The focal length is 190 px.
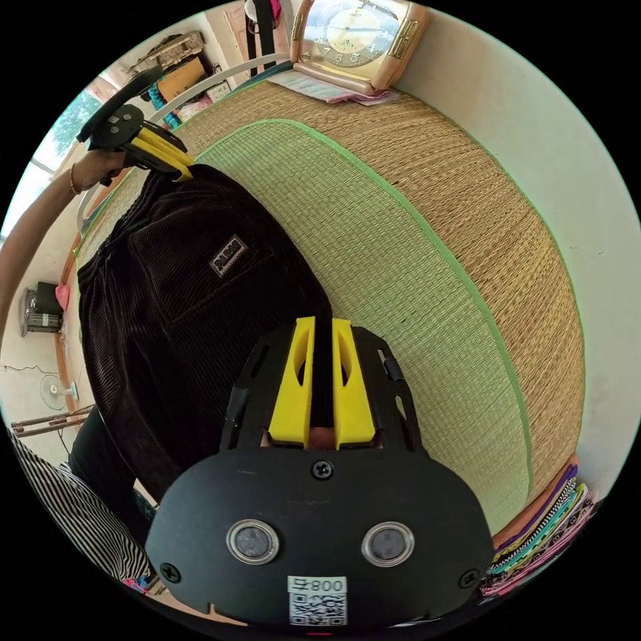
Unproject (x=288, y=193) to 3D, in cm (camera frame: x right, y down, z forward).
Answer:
(-4.0, -15.6, 18.4)

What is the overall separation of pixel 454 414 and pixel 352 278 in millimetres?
187

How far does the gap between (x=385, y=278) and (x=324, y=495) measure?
0.577 ft

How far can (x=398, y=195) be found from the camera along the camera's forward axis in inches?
6.81

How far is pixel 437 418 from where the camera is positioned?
16.6 centimetres

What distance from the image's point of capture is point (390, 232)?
174 mm

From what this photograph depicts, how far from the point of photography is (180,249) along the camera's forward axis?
182 millimetres

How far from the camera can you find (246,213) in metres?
0.174

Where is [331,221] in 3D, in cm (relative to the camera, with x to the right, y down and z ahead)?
(1.0, -11.1, 18.0)

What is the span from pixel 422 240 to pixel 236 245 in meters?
0.201

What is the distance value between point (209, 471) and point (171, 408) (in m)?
0.217

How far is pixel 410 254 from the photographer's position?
172mm

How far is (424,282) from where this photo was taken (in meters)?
0.170

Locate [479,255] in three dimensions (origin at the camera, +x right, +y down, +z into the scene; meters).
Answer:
(0.186, -0.084, 0.164)

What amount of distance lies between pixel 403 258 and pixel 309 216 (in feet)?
0.358

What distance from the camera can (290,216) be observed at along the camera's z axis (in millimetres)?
183

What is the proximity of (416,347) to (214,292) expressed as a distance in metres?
0.217

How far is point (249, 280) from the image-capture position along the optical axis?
0.178 metres
